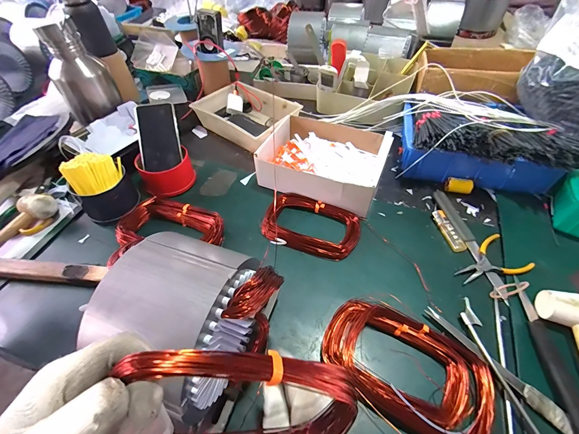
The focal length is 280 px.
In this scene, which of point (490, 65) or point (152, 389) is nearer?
point (152, 389)

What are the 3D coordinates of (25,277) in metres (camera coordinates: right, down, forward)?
(-0.433, 0.099, 0.457)

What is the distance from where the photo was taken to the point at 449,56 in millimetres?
710

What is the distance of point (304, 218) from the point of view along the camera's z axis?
544 mm

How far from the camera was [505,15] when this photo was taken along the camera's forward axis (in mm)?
1114

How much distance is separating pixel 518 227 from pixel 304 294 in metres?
0.418

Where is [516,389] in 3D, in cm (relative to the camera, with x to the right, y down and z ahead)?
(28.3, 21.6, 34.9)

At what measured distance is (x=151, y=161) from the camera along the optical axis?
593mm

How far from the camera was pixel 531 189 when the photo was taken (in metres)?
0.554

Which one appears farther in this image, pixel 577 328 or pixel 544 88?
pixel 544 88

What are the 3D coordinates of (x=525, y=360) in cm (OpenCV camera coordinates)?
(31.3, 19.0, 36.9)

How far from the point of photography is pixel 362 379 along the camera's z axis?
352 millimetres

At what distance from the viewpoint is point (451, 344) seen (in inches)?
14.61

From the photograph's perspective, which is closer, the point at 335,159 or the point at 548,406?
the point at 548,406

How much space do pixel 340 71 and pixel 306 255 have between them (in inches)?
20.44

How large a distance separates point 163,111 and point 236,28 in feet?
2.504

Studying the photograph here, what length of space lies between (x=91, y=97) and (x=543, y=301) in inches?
38.20

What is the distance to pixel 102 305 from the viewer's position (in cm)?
22.5

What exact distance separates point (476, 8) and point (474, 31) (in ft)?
0.259

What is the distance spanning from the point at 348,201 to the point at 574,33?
0.486 metres

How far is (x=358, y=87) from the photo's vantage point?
0.723 meters

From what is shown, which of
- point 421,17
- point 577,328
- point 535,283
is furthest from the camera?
point 421,17

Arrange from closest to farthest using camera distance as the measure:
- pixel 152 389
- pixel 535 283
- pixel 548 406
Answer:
pixel 152 389, pixel 548 406, pixel 535 283
